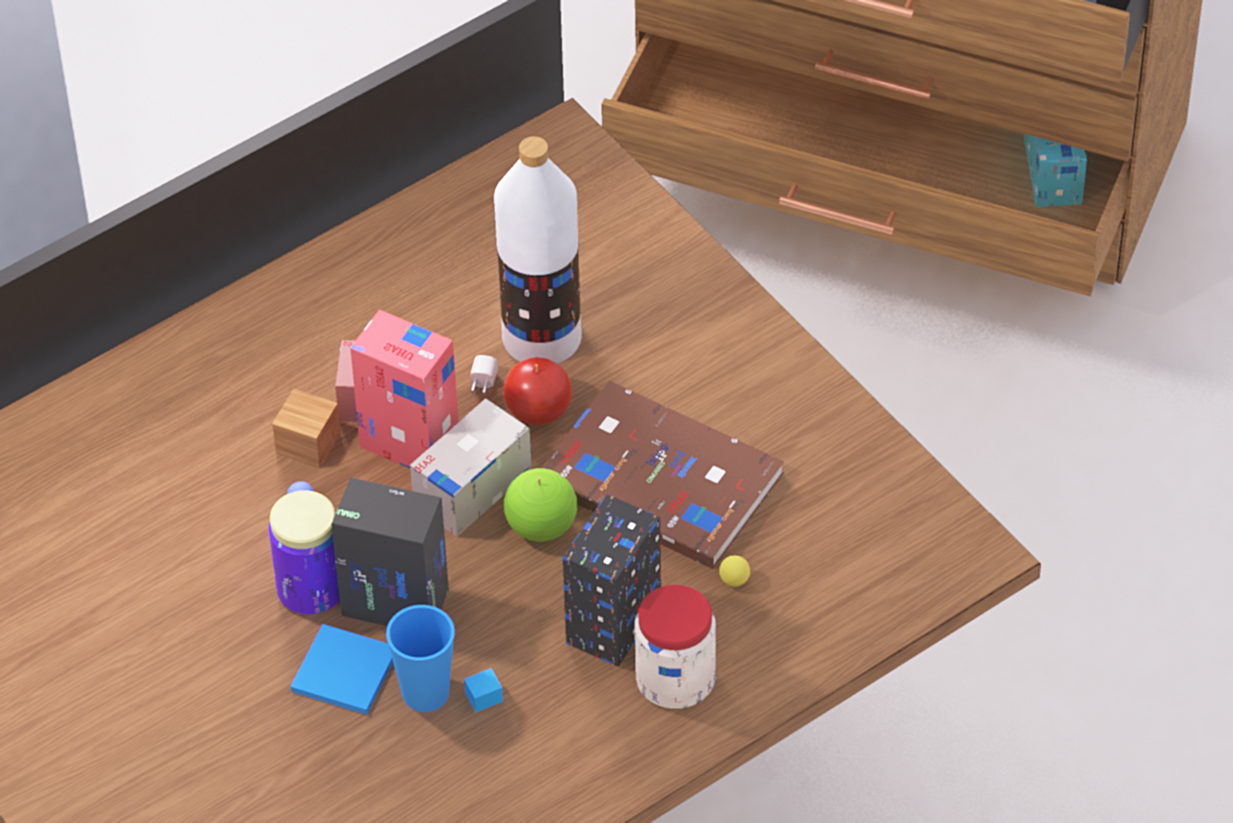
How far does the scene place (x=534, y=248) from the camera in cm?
455.9

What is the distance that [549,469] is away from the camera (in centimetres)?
459.7

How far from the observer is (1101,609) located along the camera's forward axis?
5490mm

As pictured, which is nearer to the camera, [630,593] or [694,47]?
[630,593]

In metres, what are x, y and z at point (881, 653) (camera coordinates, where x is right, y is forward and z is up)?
(0.278, 4.462, -0.254)

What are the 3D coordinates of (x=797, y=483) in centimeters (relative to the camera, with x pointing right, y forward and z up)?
(19.5, 460.6, -7.8)

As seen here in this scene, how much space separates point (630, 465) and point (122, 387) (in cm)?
57.7

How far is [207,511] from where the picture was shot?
4.594 m

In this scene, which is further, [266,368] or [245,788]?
[266,368]

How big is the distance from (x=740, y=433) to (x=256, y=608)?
56.6cm

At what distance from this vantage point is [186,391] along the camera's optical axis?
469.9 centimetres

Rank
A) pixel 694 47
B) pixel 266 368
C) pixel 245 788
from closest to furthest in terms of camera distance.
1. pixel 245 788
2. pixel 266 368
3. pixel 694 47

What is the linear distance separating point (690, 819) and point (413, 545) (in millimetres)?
1045

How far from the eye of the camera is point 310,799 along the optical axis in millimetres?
4359

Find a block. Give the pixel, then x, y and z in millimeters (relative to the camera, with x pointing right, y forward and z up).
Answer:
[484,690], at (-137, 4410, -289)

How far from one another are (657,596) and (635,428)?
0.314 metres

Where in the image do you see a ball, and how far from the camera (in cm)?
(734, 570), 449.7 cm

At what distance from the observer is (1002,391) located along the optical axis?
5719 millimetres

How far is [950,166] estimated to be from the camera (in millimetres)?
5796
